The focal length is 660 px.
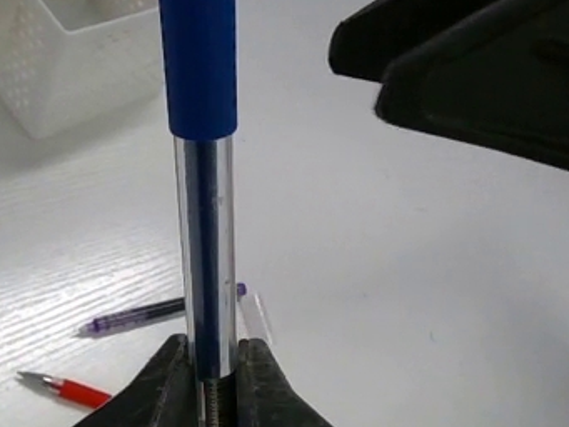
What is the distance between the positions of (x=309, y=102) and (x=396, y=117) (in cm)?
44.7

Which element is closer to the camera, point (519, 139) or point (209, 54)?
point (209, 54)

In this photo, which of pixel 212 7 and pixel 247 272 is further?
pixel 247 272

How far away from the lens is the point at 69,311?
381 millimetres

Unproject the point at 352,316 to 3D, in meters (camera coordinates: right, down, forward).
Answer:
(0.051, 0.077, 0.490)

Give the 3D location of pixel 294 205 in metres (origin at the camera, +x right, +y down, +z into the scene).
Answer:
(0.007, -0.005, 0.517)

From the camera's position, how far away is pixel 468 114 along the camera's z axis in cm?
15.1

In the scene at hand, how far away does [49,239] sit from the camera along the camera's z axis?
15.72 inches

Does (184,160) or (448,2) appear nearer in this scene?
(184,160)

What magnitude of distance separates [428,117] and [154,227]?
0.318 m

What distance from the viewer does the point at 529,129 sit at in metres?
0.155

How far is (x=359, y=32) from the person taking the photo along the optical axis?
181 millimetres

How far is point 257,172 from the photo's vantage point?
1.692 ft

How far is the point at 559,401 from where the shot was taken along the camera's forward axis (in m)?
0.553

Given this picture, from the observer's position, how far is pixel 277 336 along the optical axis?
44.7 cm

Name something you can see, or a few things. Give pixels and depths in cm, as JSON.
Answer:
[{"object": "blue pen", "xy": [202, 119], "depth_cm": 9.4}]

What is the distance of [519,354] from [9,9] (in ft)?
1.526

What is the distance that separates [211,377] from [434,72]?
0.266ft
